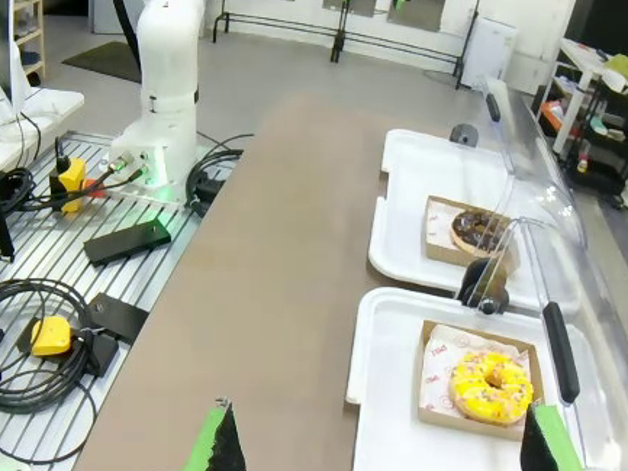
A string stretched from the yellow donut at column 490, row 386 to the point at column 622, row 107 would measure 3.0 metres.
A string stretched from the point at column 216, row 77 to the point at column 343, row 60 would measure 1.1 metres.
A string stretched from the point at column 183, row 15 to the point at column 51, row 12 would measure 4.9 metres.
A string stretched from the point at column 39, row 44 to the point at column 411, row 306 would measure 3.5 metres.
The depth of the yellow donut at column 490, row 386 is 0.5 metres.
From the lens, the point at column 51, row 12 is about 4.6 metres away.
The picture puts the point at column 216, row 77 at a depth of 3.4 metres.
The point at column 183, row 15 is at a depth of 0.9 metres.
